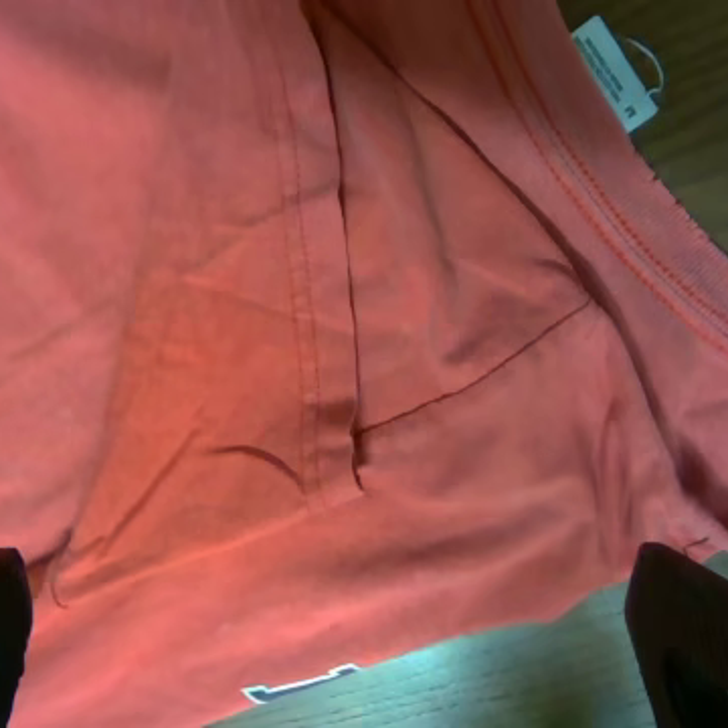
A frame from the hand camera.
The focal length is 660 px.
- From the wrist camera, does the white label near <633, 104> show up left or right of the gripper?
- Right.
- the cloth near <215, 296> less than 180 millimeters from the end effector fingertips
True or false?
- True.
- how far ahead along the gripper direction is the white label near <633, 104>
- 5.0 inches.
